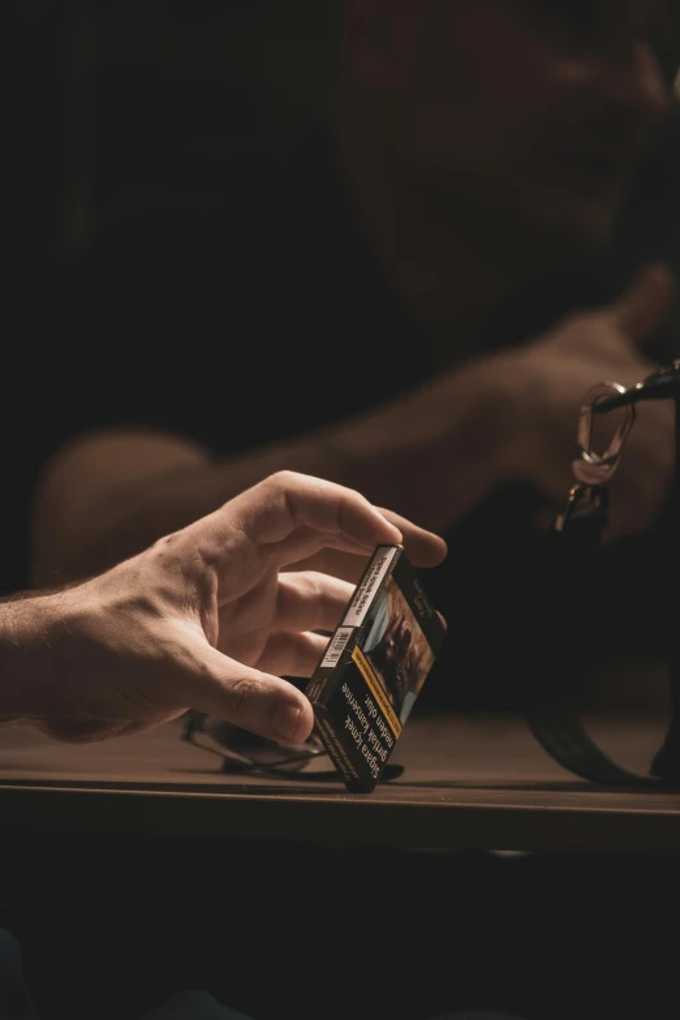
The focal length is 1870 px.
Operator: Could a parallel gripper set to 3 centimetres close around the metal carabiner?
Robot: yes
Operator: Looking at this photo, what's the depth of the metal carabiner? Tell me briefly.
Robot: From the lens, the metal carabiner is about 72.1 centimetres away.
